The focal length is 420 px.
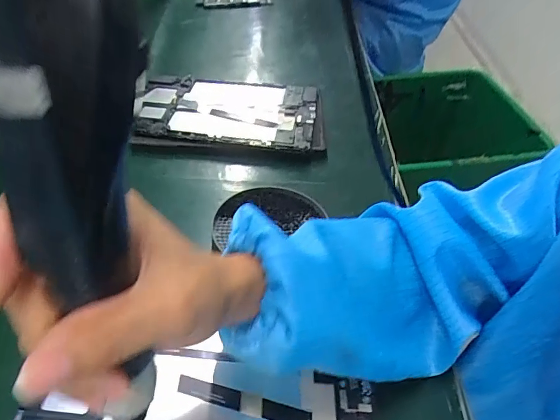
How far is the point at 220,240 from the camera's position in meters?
0.41

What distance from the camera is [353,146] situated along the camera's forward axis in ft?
1.78

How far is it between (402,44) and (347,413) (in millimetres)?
990

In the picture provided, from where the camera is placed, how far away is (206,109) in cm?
56.1

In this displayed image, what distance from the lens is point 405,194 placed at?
51.4cm

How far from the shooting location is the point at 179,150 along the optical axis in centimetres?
50.8

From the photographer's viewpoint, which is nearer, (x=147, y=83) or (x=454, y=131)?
(x=147, y=83)

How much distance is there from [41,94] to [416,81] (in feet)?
3.08

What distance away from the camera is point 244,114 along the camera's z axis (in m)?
0.56

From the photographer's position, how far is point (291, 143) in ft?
1.70

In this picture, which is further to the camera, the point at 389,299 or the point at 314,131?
the point at 314,131

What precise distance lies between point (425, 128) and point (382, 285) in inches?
30.51

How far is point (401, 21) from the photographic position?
103.4cm

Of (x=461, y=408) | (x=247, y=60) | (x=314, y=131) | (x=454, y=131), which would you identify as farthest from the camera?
(x=454, y=131)

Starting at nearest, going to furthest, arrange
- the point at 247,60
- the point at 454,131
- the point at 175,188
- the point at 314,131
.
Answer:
the point at 175,188
the point at 314,131
the point at 247,60
the point at 454,131

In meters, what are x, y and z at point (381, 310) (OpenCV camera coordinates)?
(0.066, 0.067, 0.283)

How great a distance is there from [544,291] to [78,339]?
0.27 meters

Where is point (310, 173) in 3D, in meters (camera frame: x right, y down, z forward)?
(0.033, -0.040, 0.502)

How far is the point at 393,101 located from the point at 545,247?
72.1 centimetres

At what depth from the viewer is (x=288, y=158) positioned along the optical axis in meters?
0.51

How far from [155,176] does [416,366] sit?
333mm

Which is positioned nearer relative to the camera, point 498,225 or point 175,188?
point 498,225

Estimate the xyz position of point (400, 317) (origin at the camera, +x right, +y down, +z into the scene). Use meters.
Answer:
(0.083, 0.076, 0.304)
